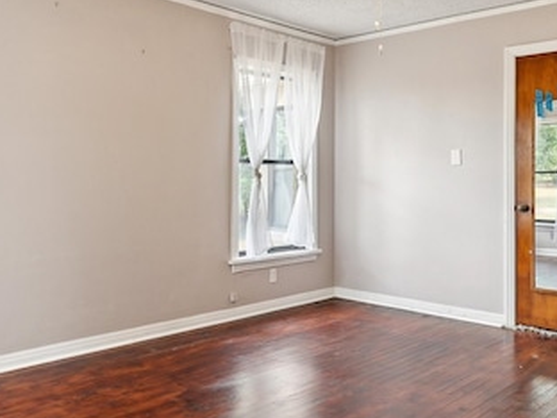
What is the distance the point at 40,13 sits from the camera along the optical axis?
12.7 ft

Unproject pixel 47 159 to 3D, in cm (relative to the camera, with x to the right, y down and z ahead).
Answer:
(-154, -33, 395)

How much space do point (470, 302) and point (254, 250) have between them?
6.43ft

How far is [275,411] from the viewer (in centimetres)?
321

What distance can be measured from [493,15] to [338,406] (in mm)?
3576

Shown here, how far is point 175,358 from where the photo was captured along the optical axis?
4.12 metres

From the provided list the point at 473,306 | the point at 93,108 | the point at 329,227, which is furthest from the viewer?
the point at 329,227

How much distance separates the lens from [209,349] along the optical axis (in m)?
4.35

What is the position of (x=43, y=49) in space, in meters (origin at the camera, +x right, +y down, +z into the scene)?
(-1.56, -1.06, 3.91)

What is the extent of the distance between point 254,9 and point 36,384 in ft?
11.1

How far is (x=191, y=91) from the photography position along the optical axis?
15.9 feet

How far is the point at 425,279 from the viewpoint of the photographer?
5.59 m

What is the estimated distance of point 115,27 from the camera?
4306 millimetres

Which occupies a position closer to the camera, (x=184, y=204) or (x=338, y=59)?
(x=184, y=204)

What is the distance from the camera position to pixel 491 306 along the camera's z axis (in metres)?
5.16

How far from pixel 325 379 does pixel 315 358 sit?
44 cm

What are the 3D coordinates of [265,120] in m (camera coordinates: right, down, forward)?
(-0.12, -0.80, 5.32)

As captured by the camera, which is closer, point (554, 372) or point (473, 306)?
point (554, 372)

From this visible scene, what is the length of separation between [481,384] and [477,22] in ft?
10.2

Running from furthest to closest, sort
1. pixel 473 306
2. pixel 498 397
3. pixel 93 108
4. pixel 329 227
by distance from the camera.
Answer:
pixel 329 227 > pixel 473 306 > pixel 93 108 > pixel 498 397

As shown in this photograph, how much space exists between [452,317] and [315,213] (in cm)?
164

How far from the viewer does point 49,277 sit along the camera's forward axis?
13.1 feet

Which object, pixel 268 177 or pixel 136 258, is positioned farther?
pixel 268 177
